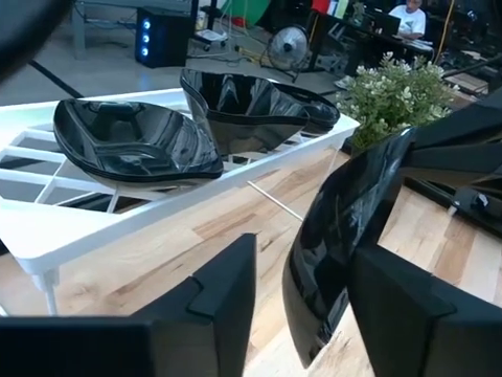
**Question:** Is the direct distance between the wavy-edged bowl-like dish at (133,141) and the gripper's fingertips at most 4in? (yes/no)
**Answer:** No.

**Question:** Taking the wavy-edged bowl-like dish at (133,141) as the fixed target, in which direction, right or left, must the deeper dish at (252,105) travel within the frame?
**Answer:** Left.

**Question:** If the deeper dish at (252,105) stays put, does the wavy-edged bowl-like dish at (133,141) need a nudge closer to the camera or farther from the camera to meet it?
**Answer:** Farther.

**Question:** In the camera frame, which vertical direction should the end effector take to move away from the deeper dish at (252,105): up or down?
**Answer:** Down.

